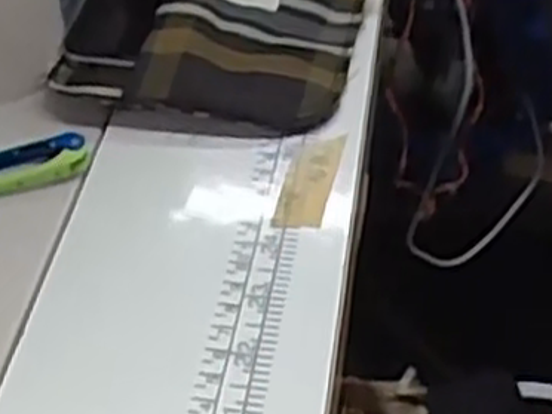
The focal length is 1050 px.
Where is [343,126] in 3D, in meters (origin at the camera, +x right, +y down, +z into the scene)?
(0.027, -0.032, 0.423)

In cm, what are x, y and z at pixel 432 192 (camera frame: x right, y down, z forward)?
(11.4, -1.2, 78.2)

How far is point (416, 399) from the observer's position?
0.531 metres

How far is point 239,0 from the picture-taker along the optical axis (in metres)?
0.471

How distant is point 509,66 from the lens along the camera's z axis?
45.78 inches

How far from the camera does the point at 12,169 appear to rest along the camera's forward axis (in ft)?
1.345

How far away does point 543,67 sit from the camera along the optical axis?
119.8cm

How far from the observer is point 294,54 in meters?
0.454

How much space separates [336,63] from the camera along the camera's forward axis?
1.489ft

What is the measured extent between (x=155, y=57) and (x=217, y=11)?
4.3 centimetres

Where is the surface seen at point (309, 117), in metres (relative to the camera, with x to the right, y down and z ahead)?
(0.013, -0.036, 0.425)

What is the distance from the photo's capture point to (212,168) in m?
0.421

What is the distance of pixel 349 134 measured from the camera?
16.64 inches
